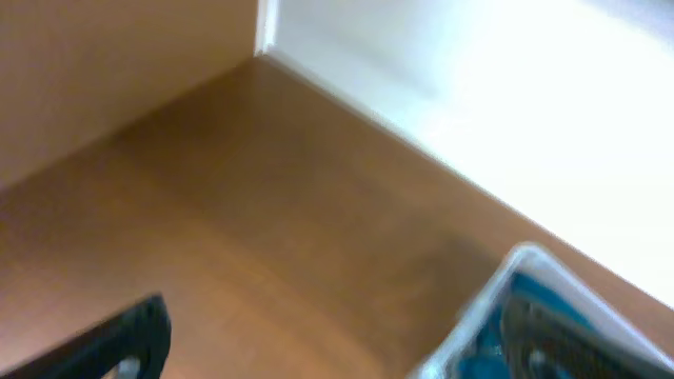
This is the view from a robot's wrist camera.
> From the camera, how far is the spot at pixel <657, 335> (cm)?
Approximately 59.1 centimeters.
> From the camera, how far is the spot at pixel <443, 85> (cm)?
Approximately 62.8 centimeters.
> From the camera, how far is the spot at pixel <279, 154> (cm)?
Approximately 63.4 centimeters.
> From the camera, how far is the spot at pixel <330, 346> (cm)?
Approximately 46.0 centimeters.
> From the camera, how far is the spot at pixel <197, 35> (cm)?
Approximately 62.2 centimeters.
> From the camera, how far is the spot at pixel <400, 310> (cm)?
Approximately 51.3 centimeters.
> Looking at this photo, what's the depth of the spot at pixel <176, 351> (cm)?
Approximately 41.7 centimeters.
> How far is the spot at pixel <400, 310> located from the spot at pixel <657, 335> (cm)?
Approximately 47.5 centimeters.
